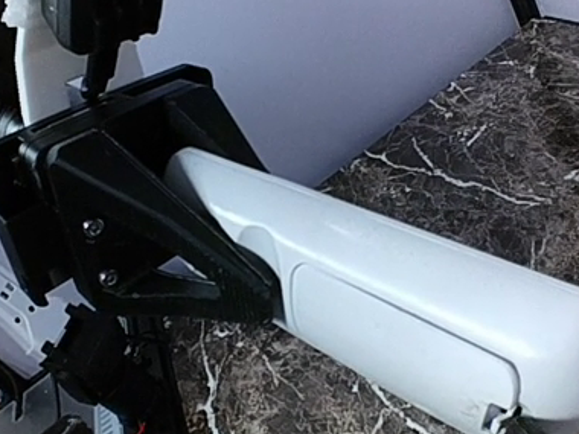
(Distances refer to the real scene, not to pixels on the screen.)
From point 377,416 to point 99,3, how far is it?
37.8 cm

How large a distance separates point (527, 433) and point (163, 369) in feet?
1.83

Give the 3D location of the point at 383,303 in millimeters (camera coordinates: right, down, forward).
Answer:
(20, 19, 112)

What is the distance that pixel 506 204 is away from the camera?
491 mm

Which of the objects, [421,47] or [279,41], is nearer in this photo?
[279,41]

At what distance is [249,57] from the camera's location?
64.5 cm

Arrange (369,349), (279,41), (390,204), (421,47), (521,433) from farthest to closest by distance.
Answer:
(421,47), (279,41), (390,204), (369,349), (521,433)

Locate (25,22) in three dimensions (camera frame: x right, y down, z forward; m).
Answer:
(-0.086, -0.062, 0.146)

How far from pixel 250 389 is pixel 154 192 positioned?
15.80 inches

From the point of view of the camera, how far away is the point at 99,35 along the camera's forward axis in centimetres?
14.4

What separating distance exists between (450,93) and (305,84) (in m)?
0.20

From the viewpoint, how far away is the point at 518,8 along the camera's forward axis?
2.398ft

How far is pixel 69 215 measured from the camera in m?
0.16

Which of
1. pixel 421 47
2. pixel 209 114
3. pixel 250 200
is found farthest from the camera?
pixel 421 47

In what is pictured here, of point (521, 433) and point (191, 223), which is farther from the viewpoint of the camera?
point (191, 223)

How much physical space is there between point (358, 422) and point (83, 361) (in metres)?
0.26

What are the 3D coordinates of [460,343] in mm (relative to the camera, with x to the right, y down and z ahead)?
(34, 26, 100)

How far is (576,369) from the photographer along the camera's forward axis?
0.281 ft

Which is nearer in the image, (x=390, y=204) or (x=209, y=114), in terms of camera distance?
(x=209, y=114)

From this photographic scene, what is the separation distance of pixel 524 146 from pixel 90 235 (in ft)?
1.64

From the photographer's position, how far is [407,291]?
106 mm

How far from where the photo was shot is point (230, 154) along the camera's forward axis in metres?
0.17

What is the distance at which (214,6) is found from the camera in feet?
1.98
